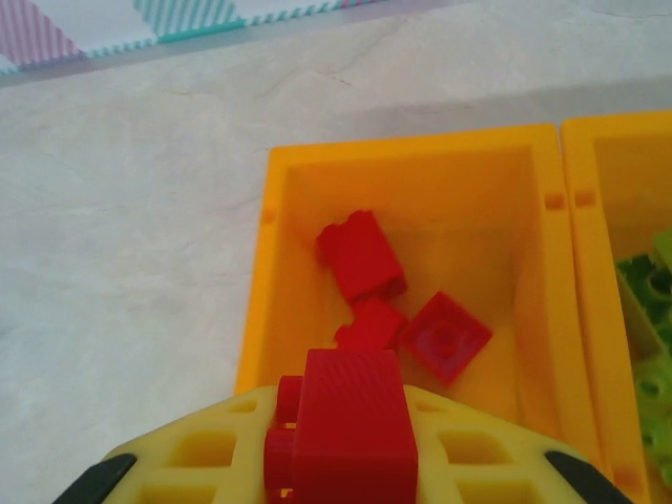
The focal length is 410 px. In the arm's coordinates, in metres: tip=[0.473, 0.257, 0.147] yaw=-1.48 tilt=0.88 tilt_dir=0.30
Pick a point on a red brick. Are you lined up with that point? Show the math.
Red brick: pixel (352, 431)
Where the gripper would land if it went straight down: (337, 409)
Offset right in the picture ≈ 0.009 m
Offset up in the picture ≈ -0.005 m
Picture right, in the arm's axes = (cos(yaw), sin(yaw)) = (cos(-1.48), sin(-1.48)) = (0.091, -0.996)
Picture up, in the arm's axes = (-sin(yaw), cos(yaw)) = (0.996, 0.091)
Move = offset right · picture right + offset up · picture up = 0.009 · (0.091, -0.996) + (-0.005) · (0.996, 0.091) = (-0.004, -0.009) m
New position = tip + move = (0.473, 0.257) + (-0.004, -0.009) = (0.469, 0.248) m
Length of the move = √((-0.004)² + (-0.009)²) = 0.010 m
Lined up (within 0.02 m)? 0.010 < 0.02, so yes
